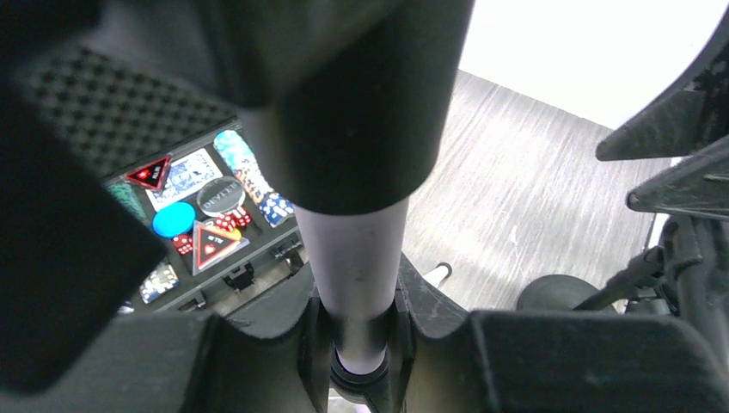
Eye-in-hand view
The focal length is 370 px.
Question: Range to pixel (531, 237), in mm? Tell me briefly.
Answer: Relative to the camera, pixel (531, 237) sits at a depth of 500mm.

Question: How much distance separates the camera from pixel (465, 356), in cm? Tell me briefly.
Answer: The estimated depth of pixel (465, 356) from the camera is 3.7cm.

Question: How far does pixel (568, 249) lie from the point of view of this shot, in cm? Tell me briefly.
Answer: From the viewpoint of this photo, pixel (568, 249) is 49.0cm away.

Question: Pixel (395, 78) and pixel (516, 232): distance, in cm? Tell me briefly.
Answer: A straight line from pixel (395, 78) to pixel (516, 232) would be 50.7cm long.

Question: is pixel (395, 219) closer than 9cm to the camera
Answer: Yes.

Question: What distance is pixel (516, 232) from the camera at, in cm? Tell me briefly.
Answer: Looking through the camera, pixel (516, 232) is about 50.4cm away.

